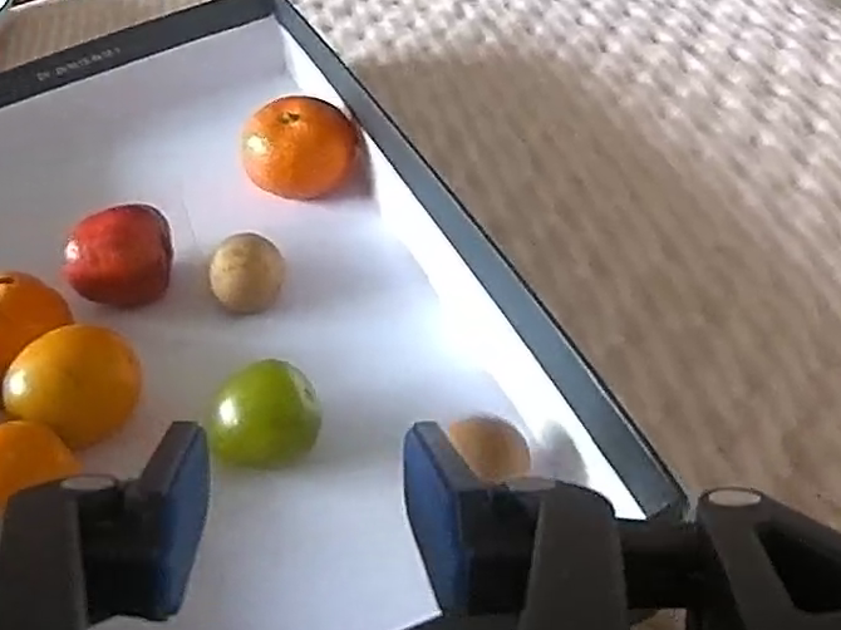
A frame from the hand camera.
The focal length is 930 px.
> Toward which side of the frame must the pink quilted cover at [792, 225] be moved to get to the small tan fruit at [249, 271]? Say left or right.
left
> If the gripper fingers can only open to 1 cm, is the small tan fruit at [249, 271] too wide to fit between them? Reply YES or NO.
YES
> Is the yellow-orange fruit at [73, 384] located up or down from the small tan fruit at [249, 271], as seen in the picture?
down
> Based on the image, is the green fruit at [265, 413] less than 1 cm across? Reply YES or NO.
NO
> Answer right or left: where is the red fruit at [121, 256] relative to the pink quilted cover at [792, 225] in the photo?
left
> Would you say the red fruit at [121, 256] is wider than 2 cm? Reply YES or NO.
YES
